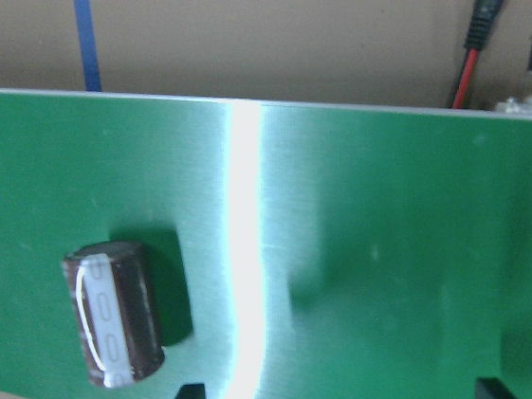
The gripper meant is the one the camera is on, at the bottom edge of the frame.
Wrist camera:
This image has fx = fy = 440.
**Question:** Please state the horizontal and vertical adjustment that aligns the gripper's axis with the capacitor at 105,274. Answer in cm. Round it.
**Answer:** left 9, then up 4

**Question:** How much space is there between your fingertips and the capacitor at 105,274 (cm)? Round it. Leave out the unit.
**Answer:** 10

